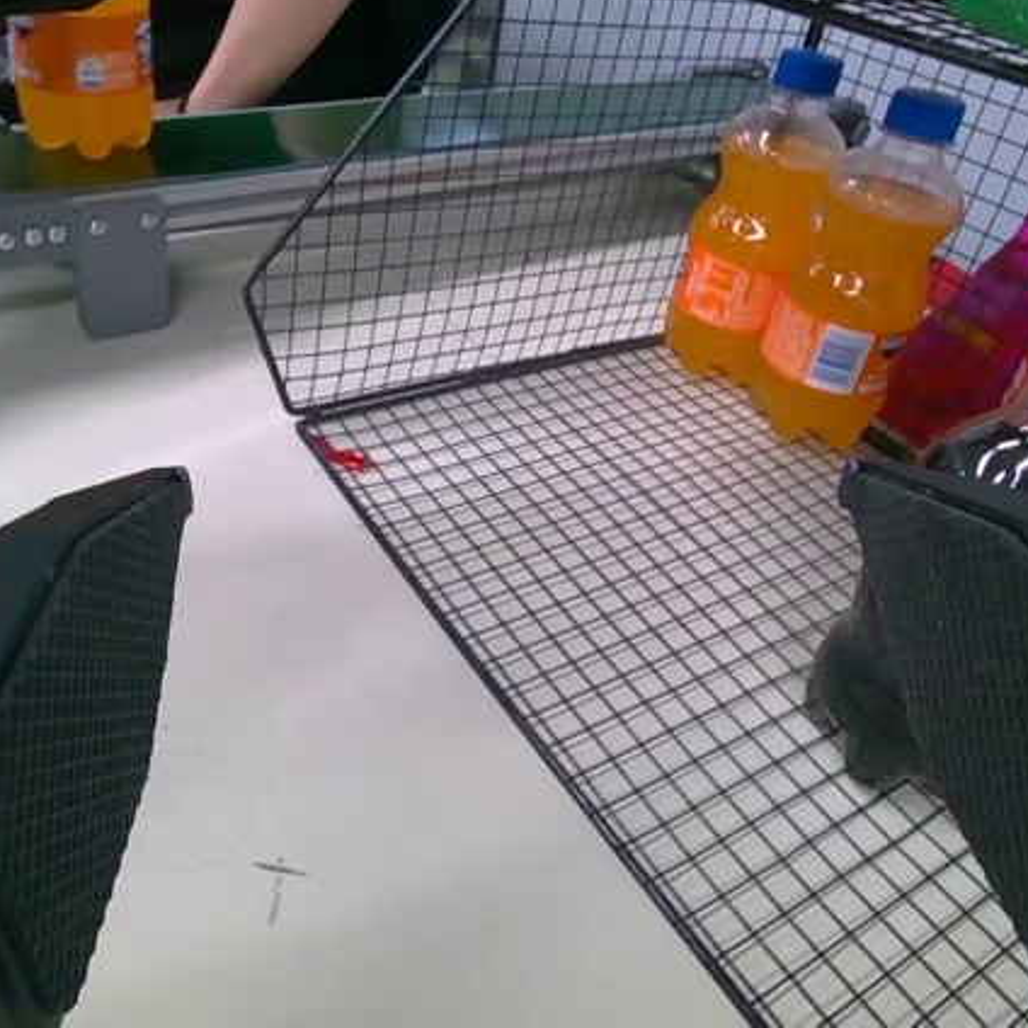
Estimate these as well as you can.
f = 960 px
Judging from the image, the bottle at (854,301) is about 154 mm long.
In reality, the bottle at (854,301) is 48 mm wide.
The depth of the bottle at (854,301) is 400 mm.
